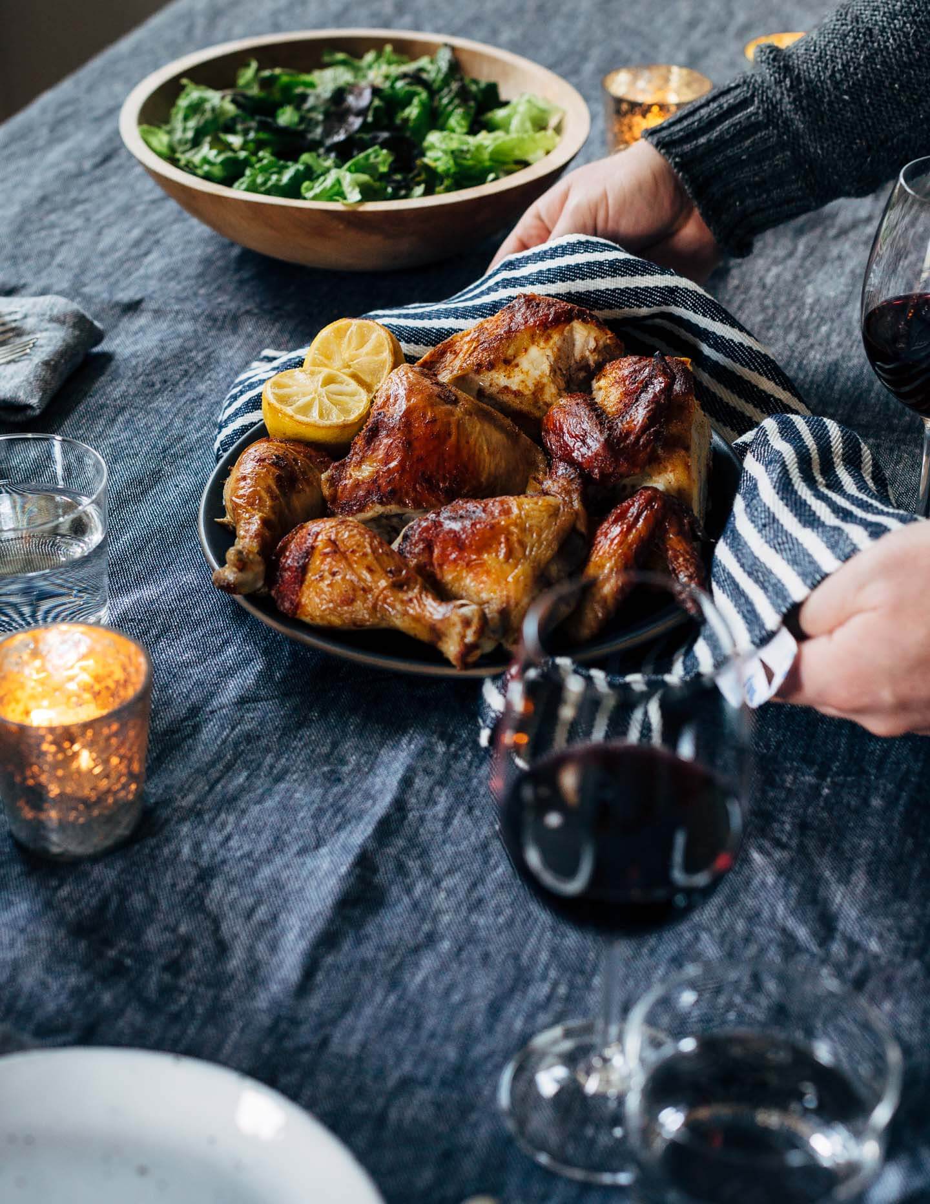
Between the dark ceramic platter at pixel 414,649 and the mercury glass votive holder at pixel 646,99, the distance is 68.2 centimetres.
The depth of the mercury glass votive holder at pixel 646,99 exceeds that of the wooden salad bowl at pixel 365,221 by 21.4 centimetres.
The wine glass at pixel 611,838 is at a depth of 66.0 centimetres.
Seen from the camera, the dark ceramic platter lies at a depth of 85.4 centimetres.
Out of the surface at 876,75 and the chicken breast piece at pixel 429,453, the one further from the camera is the surface at 876,75.
As the crow flies, the wooden salad bowl at pixel 365,221 to the chicken breast piece at pixel 429,453 is 30.9 centimetres.
